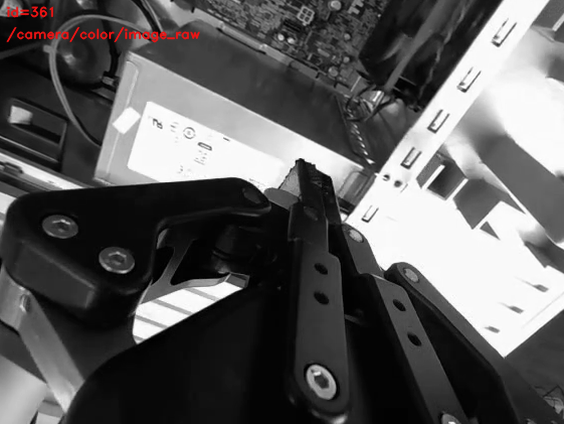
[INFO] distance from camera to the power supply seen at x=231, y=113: 0.21 m.
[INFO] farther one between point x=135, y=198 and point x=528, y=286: Point x=528, y=286.
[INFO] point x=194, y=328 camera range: 0.07 m.
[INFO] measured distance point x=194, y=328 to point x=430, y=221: 0.39 m.
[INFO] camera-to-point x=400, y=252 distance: 0.44 m.
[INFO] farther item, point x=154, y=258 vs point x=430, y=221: Point x=430, y=221.
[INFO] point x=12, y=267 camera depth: 0.07 m.
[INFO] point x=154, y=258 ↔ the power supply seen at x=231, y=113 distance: 0.14 m.
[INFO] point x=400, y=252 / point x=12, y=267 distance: 0.41 m.
